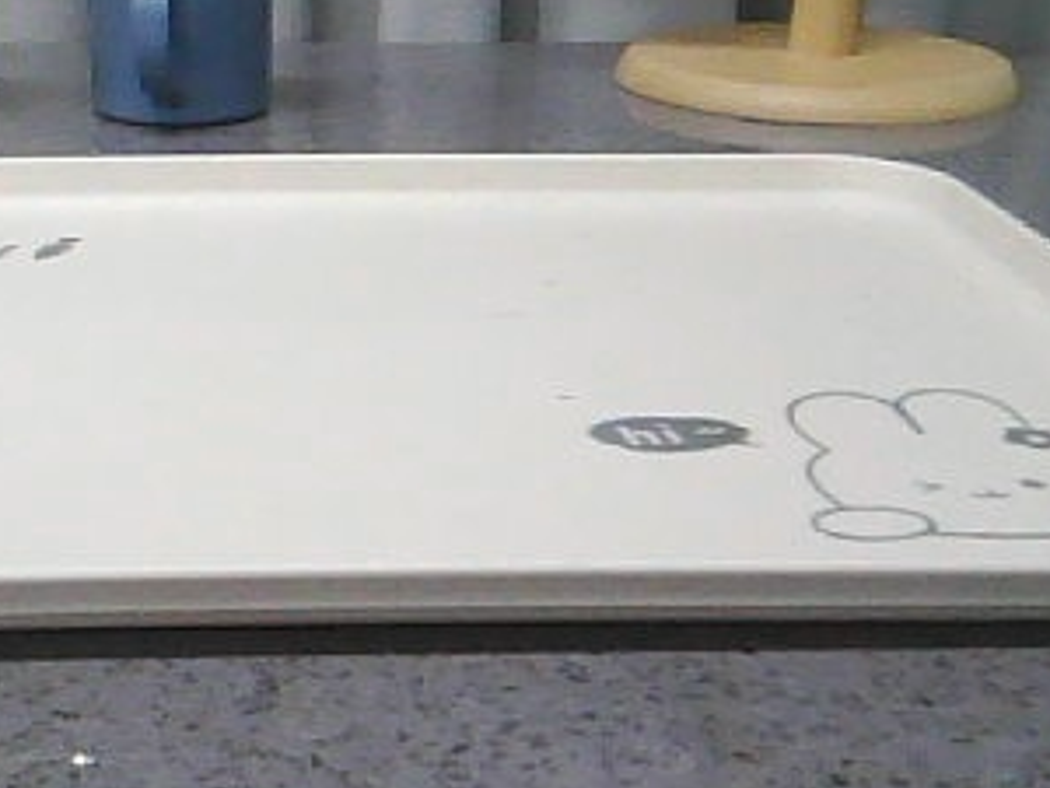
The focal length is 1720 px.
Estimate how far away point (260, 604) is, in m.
0.27
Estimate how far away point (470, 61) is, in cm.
77.7
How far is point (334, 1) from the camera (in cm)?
83.1
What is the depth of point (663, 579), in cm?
26.7
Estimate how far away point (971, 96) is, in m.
0.64
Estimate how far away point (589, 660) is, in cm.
27.4
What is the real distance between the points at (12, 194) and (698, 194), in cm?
20.2
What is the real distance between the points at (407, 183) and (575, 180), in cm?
5.0
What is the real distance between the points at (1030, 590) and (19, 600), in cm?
15.8
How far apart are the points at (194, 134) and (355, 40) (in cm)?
24.2
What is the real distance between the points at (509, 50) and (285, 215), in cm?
37.8
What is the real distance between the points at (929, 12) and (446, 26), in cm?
22.4
